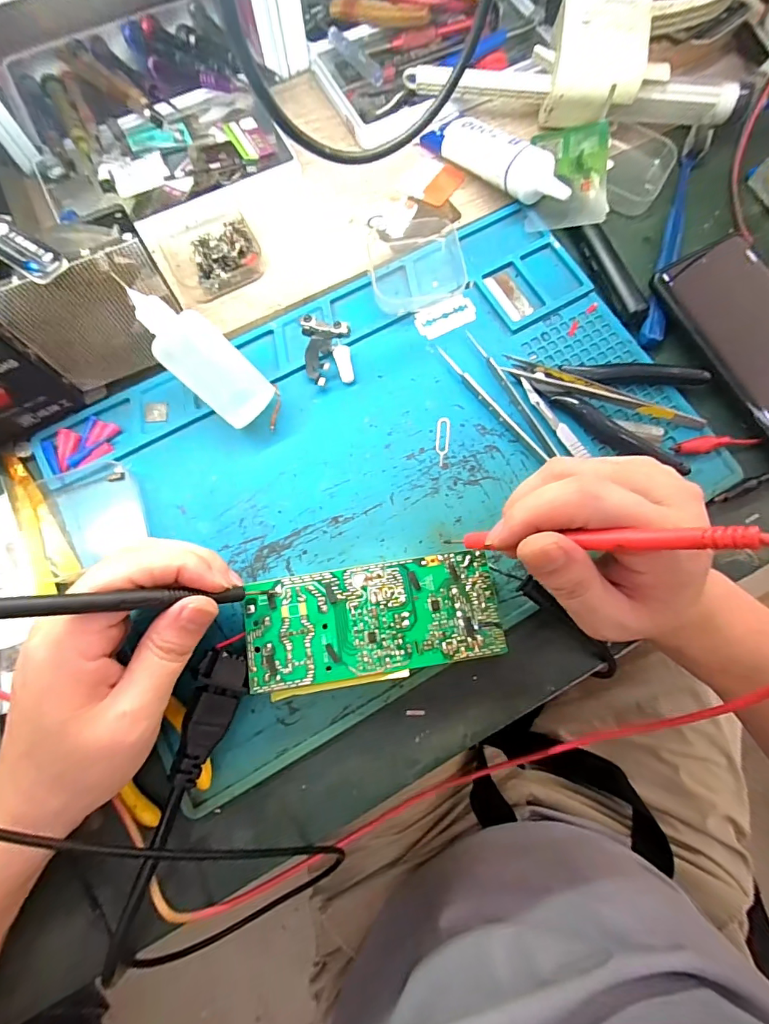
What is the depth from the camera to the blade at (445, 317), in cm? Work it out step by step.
Edges: (417, 330), (473, 303)
True span parallel to the image plane ≈ 4.3 cm
Span in the image = √((473 - 417)² + (330 - 303)²) = 62 px
Focal length ≈ 440 px
Depth = focal length × true span / span in the image = 440 × 4.3 / 62 = 30.5 cm
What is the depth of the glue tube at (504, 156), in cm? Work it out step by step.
Edges: (440, 126), (569, 198)
True span parallel to the image plane ≈ 10.8 cm
Span in the image = √((569 - 440)² + (198 - 126)²) = 148 px
Depth = focal length × true span / span in the image = 440 × 10.8 / 148 = 32.1 cm
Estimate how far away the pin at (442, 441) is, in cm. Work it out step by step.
Edges: (444, 417), (441, 465)
True span parallel to the image plane ≈ 3.1 cm
Span in the image = √((444 - 441)² + (465 - 417)²) = 48 px
Depth = focal length × true span / span in the image = 440 × 3.1 / 48 = 28.4 cm
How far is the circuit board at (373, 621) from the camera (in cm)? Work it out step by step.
Edges: (246, 642), (497, 603)
True span parallel to the image plane ≈ 14.2 cm
Span in the image = √((497 - 246)² + (642 - 603)²) = 254 px
Depth = focal length × true span / span in the image = 440 × 14.2 / 254 = 24.6 cm
